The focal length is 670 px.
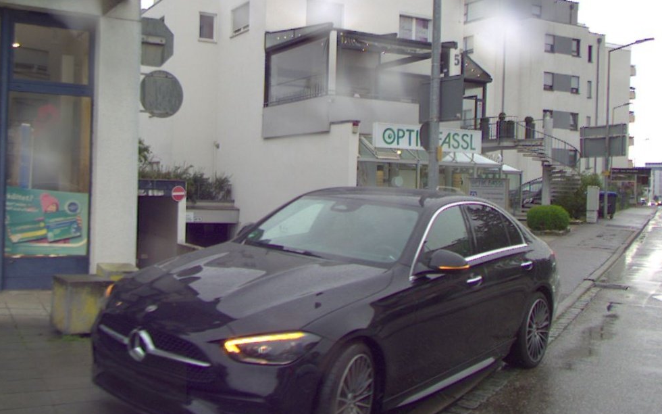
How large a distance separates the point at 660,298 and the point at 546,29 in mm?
47517

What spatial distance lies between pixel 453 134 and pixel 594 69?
127 ft

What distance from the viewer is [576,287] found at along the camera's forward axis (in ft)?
36.1

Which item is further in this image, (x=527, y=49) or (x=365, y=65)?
(x=527, y=49)

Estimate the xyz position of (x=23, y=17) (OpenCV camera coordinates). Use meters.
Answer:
(-3.41, -2.03, 6.98)

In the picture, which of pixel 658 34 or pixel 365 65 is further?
pixel 658 34

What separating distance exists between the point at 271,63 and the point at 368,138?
638 centimetres

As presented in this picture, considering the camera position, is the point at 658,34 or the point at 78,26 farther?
the point at 658,34

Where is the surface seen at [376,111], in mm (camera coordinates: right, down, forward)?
(1553, -3331, 24558)

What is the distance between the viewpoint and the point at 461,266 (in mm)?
4655

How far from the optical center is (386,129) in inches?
920

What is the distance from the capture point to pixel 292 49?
93.0 feet

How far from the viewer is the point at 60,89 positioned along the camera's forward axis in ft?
23.7

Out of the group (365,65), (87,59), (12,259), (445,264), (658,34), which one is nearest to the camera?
(445,264)

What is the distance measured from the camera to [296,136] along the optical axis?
2549 centimetres

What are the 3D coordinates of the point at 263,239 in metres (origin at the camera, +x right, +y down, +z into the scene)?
(-0.56, 0.25, 5.39)

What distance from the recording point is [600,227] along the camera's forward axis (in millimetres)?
25817

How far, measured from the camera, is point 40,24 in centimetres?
746

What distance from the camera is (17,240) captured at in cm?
731

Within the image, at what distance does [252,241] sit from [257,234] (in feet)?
0.48

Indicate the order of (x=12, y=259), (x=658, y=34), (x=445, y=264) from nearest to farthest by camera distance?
1. (x=445, y=264)
2. (x=12, y=259)
3. (x=658, y=34)

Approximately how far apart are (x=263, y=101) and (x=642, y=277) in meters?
17.9

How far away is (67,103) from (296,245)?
433 cm
